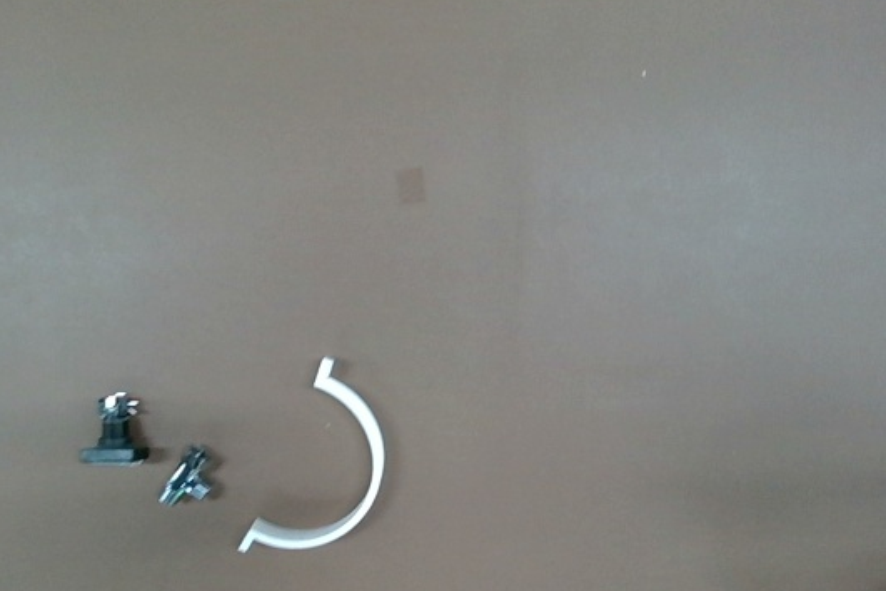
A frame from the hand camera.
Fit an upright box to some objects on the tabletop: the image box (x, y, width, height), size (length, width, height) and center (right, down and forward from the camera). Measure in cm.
- black metal connector: [80, 392, 70, 74]; [6.3, 5.5, 2.3]; [-29.6, 11.8, 55.7] cm

